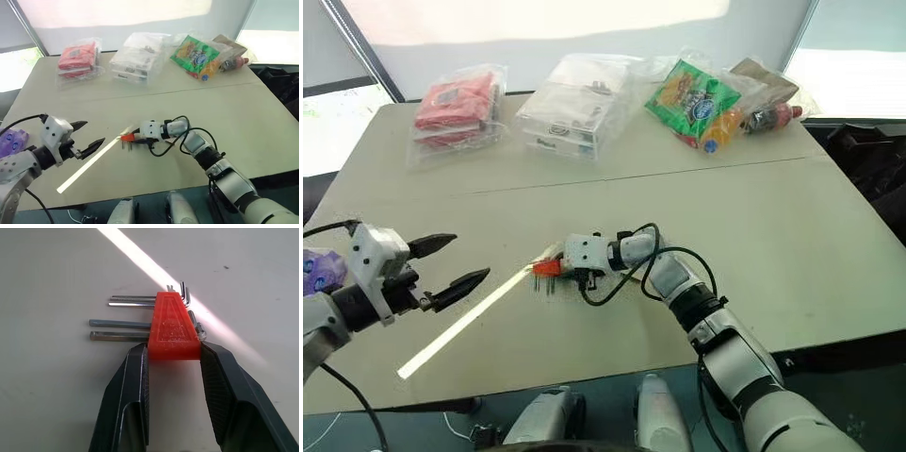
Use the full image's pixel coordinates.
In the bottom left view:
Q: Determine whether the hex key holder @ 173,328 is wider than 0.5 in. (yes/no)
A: yes
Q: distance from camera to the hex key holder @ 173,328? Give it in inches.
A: roughly 4 in
